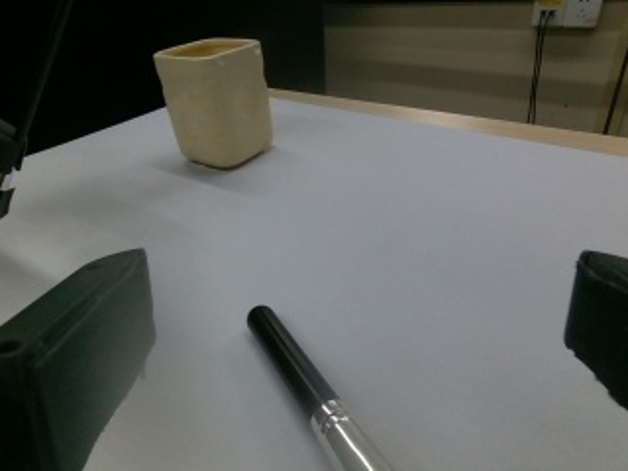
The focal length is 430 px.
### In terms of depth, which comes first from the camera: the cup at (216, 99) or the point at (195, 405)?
the point at (195, 405)

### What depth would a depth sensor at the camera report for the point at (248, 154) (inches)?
~17.1 in

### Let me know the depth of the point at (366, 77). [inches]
~66.9 in

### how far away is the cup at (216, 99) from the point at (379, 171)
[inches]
~6.4 in

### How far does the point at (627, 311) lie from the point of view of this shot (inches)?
~2.9 in

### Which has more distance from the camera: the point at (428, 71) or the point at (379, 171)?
the point at (428, 71)

